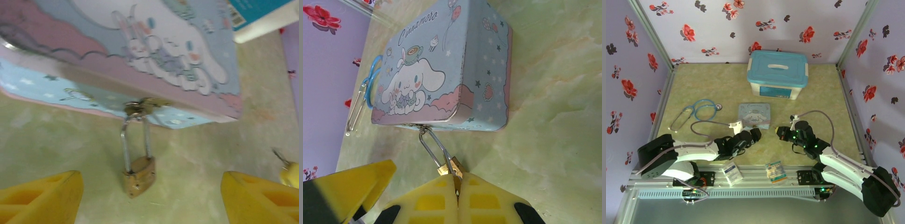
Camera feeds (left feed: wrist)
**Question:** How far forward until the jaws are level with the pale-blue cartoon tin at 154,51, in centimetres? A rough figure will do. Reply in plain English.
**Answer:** 4 cm more.

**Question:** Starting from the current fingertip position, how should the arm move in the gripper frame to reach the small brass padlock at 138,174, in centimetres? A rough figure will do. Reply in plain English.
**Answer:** Approximately 1 cm to the left, 4 cm down and 3 cm forward.

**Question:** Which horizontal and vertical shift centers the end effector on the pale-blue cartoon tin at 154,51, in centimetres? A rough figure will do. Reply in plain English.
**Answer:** Move 0 cm to the right and 5 cm up to align with the pale-blue cartoon tin at 154,51.

